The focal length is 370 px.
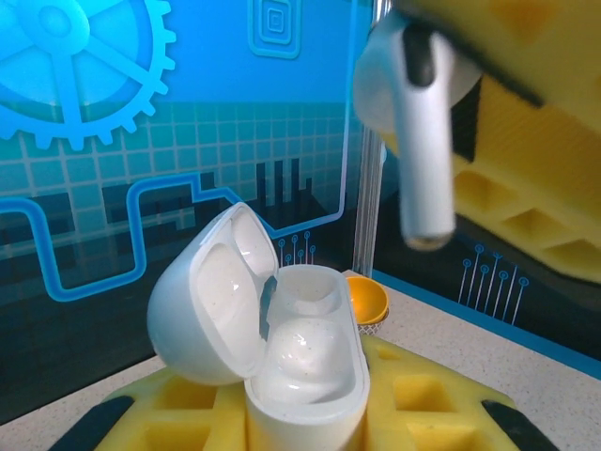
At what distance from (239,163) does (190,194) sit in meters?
0.105

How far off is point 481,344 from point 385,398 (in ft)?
2.278

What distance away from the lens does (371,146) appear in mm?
845

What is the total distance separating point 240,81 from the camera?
60.0 cm

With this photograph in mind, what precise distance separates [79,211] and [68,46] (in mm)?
202

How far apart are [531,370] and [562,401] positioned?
0.064 meters

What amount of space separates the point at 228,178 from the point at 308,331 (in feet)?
1.915

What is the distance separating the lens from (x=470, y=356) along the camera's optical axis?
24.40 inches

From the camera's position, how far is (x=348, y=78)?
771 millimetres

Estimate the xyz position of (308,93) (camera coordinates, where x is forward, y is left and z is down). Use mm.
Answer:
(706, -16, -254)

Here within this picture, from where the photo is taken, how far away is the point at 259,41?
23.86 inches

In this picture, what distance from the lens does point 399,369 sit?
0.070 m

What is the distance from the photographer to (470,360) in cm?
61.2

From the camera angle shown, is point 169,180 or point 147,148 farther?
point 169,180

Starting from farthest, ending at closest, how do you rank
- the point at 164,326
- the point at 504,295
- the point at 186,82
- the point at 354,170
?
the point at 354,170 → the point at 504,295 → the point at 186,82 → the point at 164,326

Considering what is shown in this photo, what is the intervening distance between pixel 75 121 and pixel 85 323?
0.281m

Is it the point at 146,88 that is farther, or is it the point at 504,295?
the point at 504,295

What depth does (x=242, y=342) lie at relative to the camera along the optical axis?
58 millimetres

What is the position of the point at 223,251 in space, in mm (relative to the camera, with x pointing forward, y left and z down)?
(68, 14, 5)

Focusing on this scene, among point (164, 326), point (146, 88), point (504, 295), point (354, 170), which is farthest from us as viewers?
point (354, 170)

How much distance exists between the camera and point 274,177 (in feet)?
2.299

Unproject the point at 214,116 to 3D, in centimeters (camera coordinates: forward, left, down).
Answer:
(58.3, 13.7, -17.4)

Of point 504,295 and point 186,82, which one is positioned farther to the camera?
point 504,295
